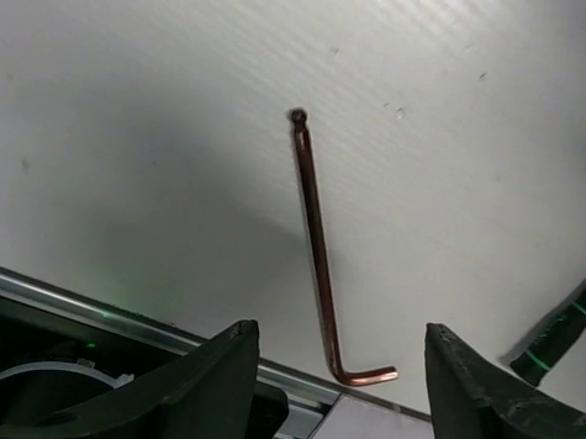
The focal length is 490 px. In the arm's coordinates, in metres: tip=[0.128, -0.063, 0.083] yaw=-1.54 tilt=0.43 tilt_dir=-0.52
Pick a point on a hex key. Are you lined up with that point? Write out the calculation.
Hex key: pixel (354, 379)
Where the gripper would land: (307, 236)
Gap right in the picture ≈ 0.021 m
Gap up in the picture ≈ -0.087 m
Picture right, in the arm's axes = (cos(yaw), sin(yaw)) = (cos(-1.54), sin(-1.54)) = (0.031, -1.000)
Picture up, in the arm's axes = (-sin(yaw), cos(yaw)) = (1.000, 0.031)
Move = gap right · picture right + gap up · picture up = 0.021 · (0.031, -1.000) + (-0.087) · (1.000, 0.031) = (-0.086, -0.024) m
New position = tip + move = (0.128, -0.063) + (-0.086, -0.024) = (0.042, -0.087) m
Length of the move = √((-0.086)² + (-0.024)²) = 0.089 m
Lined up (within 0.02 m)? 0.089 ≥ 0.02, so no
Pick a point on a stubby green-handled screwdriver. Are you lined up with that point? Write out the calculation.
Stubby green-handled screwdriver: pixel (570, 322)
Where the gripper would land: (307, 236)
Gap right in the picture ≈ 0.136 m
Gap up in the picture ≈ -0.060 m
Picture right, in the arm's axes = (cos(yaw), sin(yaw)) = (cos(-1.54), sin(-1.54)) = (0.031, -1.000)
Picture up, in the arm's axes = (-sin(yaw), cos(yaw)) = (1.000, 0.031)
Move = gap right · picture right + gap up · picture up = 0.136 · (0.031, -1.000) + (-0.060) · (1.000, 0.031) = (-0.056, -0.138) m
New position = tip + move = (0.128, -0.063) + (-0.056, -0.138) = (0.072, -0.201) m
Length of the move = √((-0.056)² + (-0.138)²) = 0.149 m
Lined up (within 0.02 m)? 0.149 ≥ 0.02, so no
